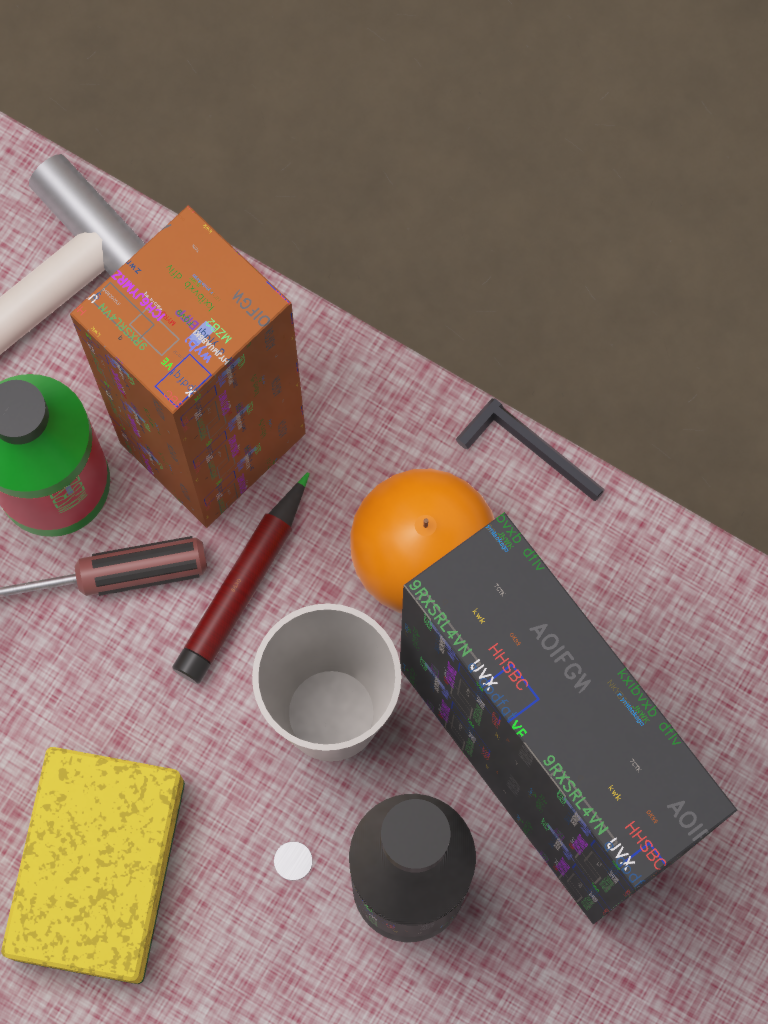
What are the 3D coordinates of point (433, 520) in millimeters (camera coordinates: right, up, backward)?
(26, -4, -1163)

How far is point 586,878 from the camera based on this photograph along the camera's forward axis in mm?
1097

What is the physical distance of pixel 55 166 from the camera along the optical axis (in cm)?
126.4

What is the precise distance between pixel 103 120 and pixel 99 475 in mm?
930

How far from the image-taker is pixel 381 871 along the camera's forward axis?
1018mm

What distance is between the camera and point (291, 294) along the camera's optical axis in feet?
4.176

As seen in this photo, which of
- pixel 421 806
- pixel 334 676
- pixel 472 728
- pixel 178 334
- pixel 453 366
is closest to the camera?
pixel 421 806

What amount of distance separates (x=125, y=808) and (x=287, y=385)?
23.6 centimetres

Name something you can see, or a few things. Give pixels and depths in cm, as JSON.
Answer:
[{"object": "bottle", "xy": [48, 457], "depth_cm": 113.6}, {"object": "sponge", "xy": [94, 865], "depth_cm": 115.6}]

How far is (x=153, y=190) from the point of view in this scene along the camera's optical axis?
2.045m

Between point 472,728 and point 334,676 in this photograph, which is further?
point 334,676

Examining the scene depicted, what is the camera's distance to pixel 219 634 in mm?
1206

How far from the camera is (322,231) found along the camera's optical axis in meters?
2.035

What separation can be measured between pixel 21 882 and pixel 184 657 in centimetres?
14.7

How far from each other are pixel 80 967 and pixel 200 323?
34.3 centimetres

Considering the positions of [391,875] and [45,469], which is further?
[45,469]

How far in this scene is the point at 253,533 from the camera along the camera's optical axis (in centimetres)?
122.4

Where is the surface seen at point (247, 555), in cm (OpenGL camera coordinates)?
(-7.4, -2.4, -121.6)
